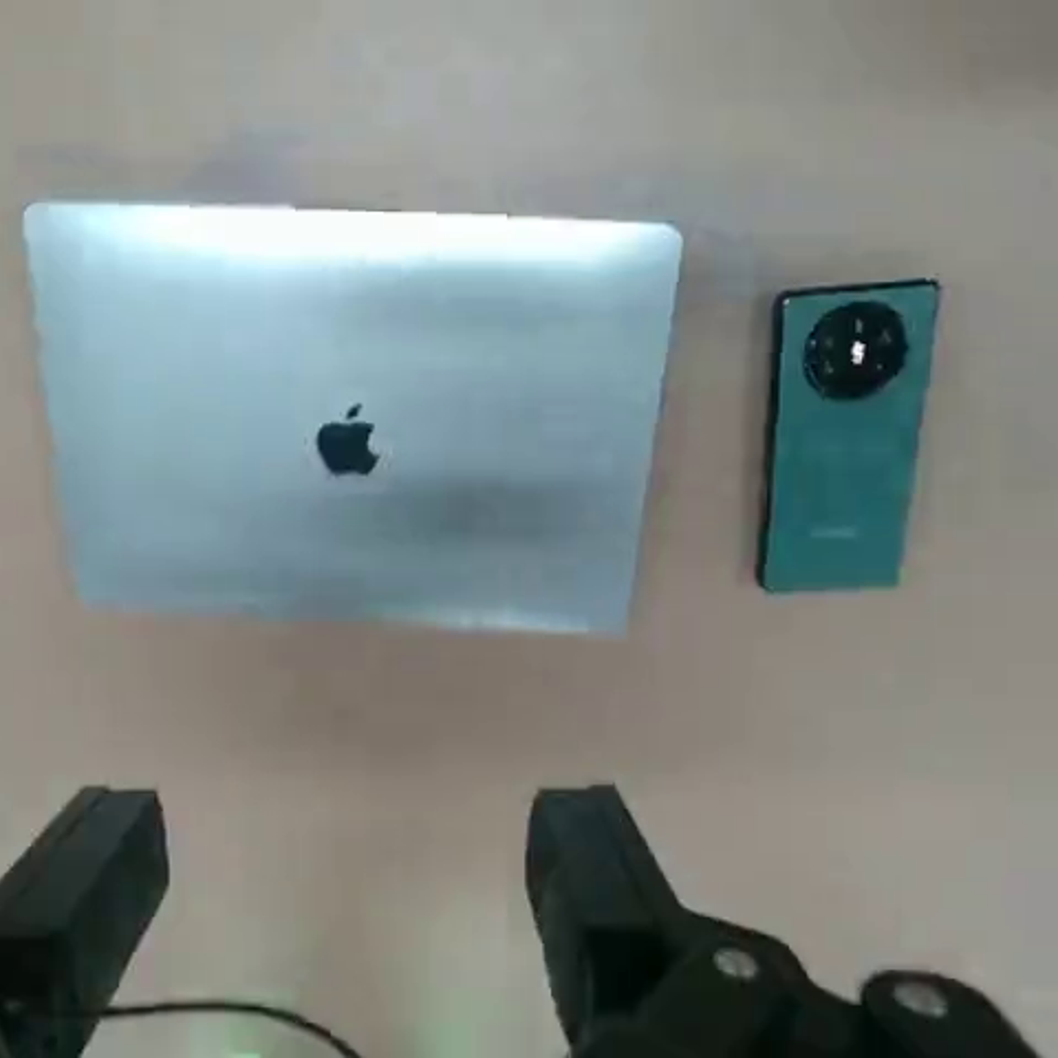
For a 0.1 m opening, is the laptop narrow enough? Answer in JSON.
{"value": false}
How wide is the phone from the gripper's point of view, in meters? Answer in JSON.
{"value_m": 0.072}
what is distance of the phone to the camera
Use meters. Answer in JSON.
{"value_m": 0.389}
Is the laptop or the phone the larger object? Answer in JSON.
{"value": "laptop"}
